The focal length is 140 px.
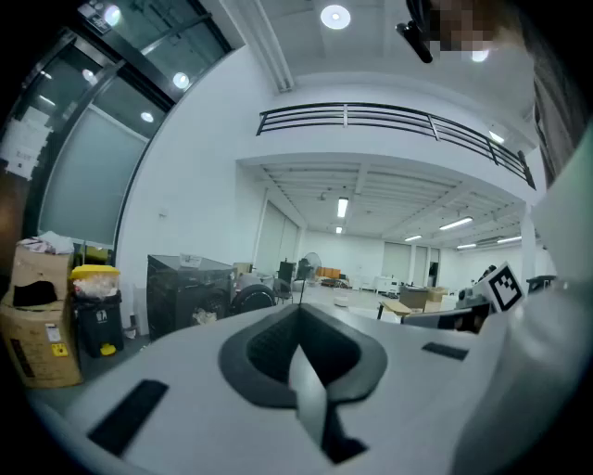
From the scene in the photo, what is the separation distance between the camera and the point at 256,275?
106.60 inches

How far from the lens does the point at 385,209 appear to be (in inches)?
127.44

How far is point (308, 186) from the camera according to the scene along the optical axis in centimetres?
301.0

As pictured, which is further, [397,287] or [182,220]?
[397,287]

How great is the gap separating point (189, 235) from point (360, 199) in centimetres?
339.0

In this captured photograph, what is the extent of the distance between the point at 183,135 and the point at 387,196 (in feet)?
11.668

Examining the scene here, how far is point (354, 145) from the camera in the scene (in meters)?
1.443

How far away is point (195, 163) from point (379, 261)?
7010 millimetres

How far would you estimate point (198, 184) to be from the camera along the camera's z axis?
1.433m

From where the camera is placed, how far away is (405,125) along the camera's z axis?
4.513 feet

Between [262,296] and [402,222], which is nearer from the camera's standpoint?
[262,296]

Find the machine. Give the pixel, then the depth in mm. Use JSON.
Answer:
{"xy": [190, 291], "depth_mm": 686}

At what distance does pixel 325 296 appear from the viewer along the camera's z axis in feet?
14.118

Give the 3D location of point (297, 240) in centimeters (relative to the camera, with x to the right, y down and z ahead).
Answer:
(10.3, 14.8, 608.1)

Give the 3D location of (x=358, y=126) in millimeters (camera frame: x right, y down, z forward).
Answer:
(868, -1538, 1551)

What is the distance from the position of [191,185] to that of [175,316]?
1.399 meters

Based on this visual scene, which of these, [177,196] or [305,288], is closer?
[177,196]

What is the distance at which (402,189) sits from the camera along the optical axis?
2.230 m
